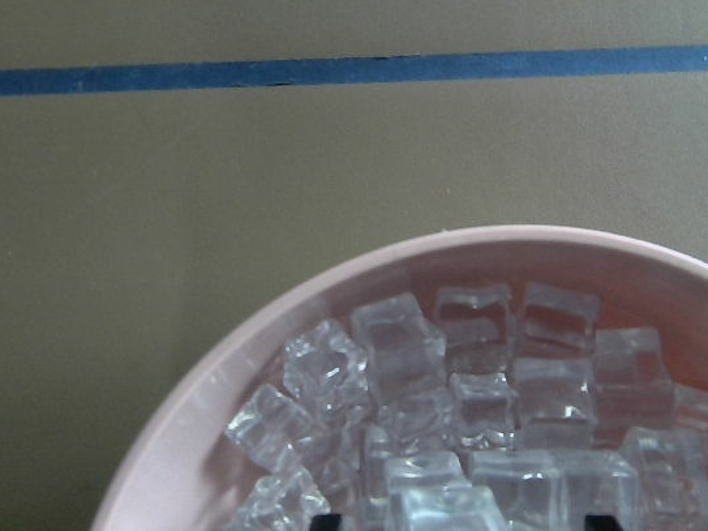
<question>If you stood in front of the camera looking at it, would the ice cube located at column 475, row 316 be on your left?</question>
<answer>yes</answer>
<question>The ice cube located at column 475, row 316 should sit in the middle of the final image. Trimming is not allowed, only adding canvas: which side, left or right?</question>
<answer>right</answer>
